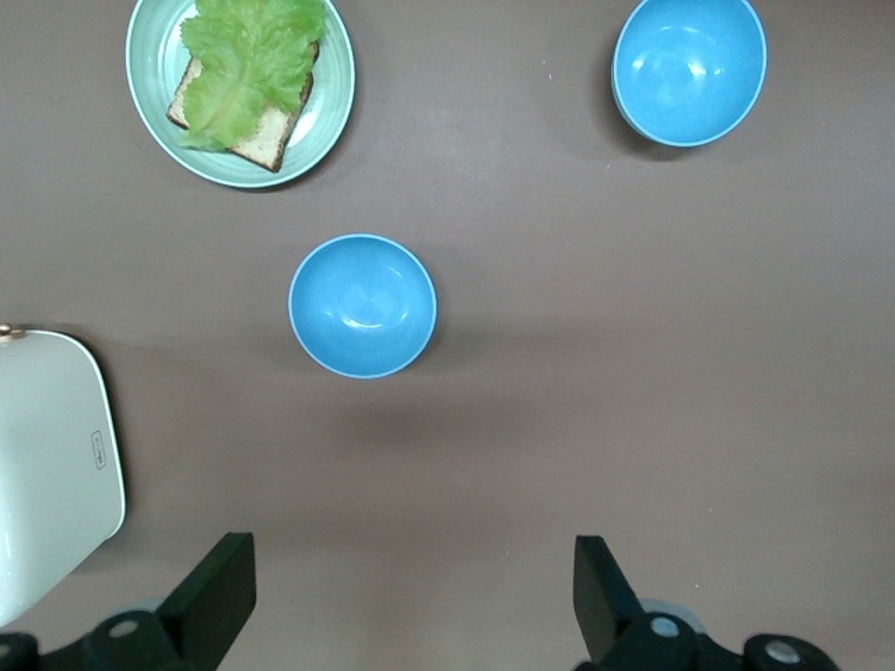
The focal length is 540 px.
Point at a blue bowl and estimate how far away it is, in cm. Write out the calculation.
Location: (691, 56)
Edge pixels: (613, 73), (764, 73)
Apparent size = 764 - 613 = 151 px
Actual size ≈ 13.0 cm
Depth = focal length * actual size / apparent size = 540 * 13.0 / 151 = 46.5 cm
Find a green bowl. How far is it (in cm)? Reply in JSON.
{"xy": [157, 56], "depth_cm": 48.2}
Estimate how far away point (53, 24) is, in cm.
48.5
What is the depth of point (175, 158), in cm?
48.5
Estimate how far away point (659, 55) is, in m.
0.500
